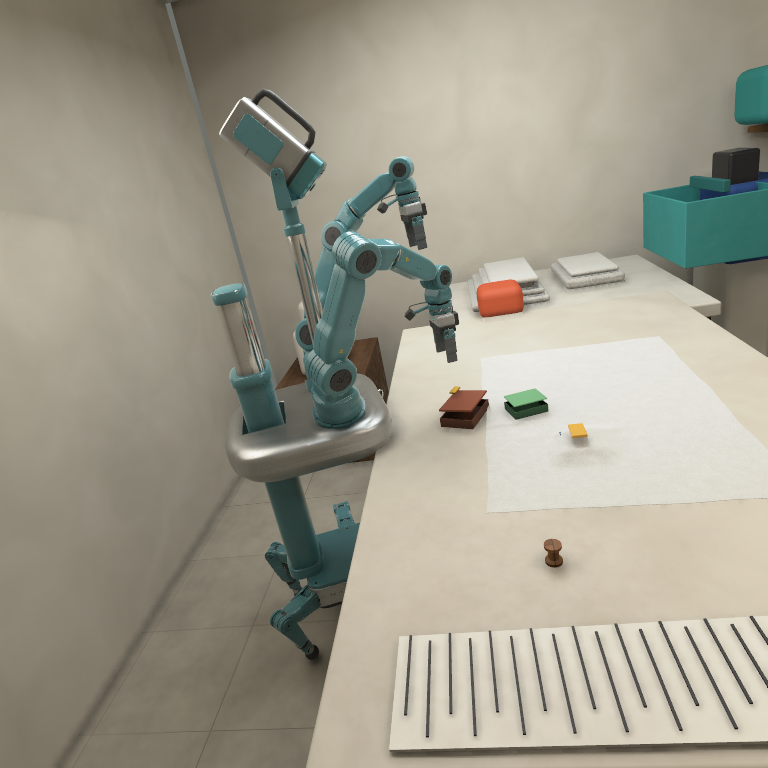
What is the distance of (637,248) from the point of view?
3.232 meters

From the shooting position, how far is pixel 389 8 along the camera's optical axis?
2.885 metres

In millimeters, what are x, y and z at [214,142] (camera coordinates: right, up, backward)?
(-991, 1412, -3232)

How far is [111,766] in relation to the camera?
1.624 metres

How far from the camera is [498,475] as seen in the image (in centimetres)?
132.2

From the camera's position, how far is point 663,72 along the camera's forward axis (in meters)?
2.877

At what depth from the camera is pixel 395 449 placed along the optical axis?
153.3 cm

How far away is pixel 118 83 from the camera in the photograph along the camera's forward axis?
2440mm

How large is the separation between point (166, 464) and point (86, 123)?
142.0cm

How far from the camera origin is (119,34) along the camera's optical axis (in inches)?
98.37

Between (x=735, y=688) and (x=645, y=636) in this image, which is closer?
(x=735, y=688)

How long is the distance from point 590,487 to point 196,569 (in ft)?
6.019

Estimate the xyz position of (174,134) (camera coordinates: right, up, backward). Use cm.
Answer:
(-109.5, 130.4, -288.8)

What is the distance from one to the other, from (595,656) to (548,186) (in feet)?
9.353

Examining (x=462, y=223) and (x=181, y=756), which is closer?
(x=181, y=756)

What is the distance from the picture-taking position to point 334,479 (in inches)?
113.61

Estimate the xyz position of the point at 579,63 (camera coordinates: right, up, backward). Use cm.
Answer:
(102.5, 168.1, -289.8)

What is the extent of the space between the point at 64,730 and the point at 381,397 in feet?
4.623

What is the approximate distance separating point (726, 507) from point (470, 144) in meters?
2.577

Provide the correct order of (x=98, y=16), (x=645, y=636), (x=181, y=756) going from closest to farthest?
1. (x=645, y=636)
2. (x=181, y=756)
3. (x=98, y=16)

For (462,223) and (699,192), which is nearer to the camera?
(699,192)

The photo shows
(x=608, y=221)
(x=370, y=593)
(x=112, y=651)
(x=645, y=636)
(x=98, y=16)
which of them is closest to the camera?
(x=645, y=636)

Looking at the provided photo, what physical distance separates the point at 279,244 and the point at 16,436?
2095 millimetres
